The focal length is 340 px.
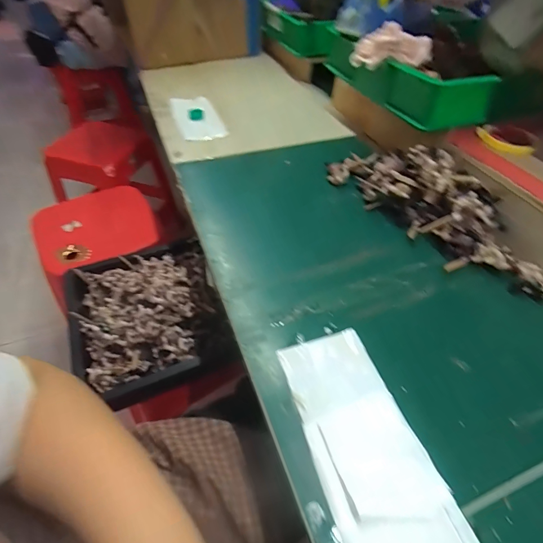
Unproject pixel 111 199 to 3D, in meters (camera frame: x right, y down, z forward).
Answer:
(-0.492, -0.221, 1.052)

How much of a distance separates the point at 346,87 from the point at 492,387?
0.67 meters

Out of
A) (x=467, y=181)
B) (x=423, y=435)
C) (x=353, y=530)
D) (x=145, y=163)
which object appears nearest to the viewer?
(x=353, y=530)

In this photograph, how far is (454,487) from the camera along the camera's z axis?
308 mm

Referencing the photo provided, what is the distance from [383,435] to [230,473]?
0.652ft

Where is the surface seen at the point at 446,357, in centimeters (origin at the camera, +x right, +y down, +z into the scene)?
(20.0, 9.9, 39.5)

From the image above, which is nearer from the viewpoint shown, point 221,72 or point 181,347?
point 181,347

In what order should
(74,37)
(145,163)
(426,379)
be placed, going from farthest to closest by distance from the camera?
(74,37), (145,163), (426,379)

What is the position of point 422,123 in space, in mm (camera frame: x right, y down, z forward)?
(252, -249, 573)

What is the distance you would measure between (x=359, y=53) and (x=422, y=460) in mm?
610

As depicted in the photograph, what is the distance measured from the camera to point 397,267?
0.49 metres

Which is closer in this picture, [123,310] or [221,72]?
[123,310]

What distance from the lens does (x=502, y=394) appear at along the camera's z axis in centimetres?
36.7

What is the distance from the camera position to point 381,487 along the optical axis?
299 mm

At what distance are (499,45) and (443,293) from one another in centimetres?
47.9

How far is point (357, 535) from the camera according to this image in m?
0.28

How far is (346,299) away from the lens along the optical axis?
17.56 inches

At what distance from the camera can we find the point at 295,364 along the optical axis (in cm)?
38.0

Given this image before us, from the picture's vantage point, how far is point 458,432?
342 mm

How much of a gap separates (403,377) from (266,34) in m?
1.08

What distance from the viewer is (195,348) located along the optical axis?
607 mm

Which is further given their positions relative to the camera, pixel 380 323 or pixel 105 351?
pixel 105 351

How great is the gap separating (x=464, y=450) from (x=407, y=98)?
532mm
